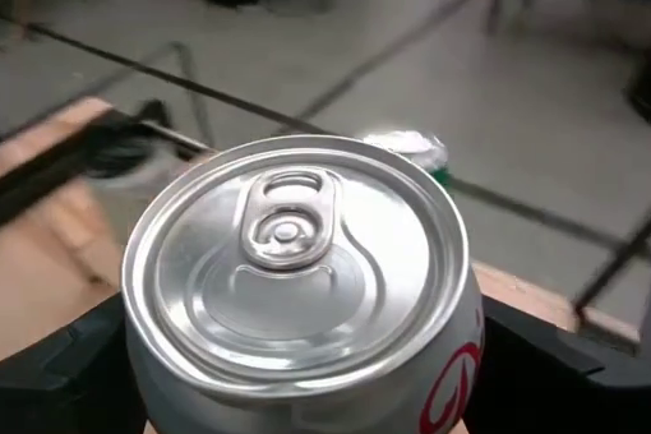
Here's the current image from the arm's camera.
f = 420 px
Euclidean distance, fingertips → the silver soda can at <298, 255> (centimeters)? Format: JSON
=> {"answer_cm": 3.9}
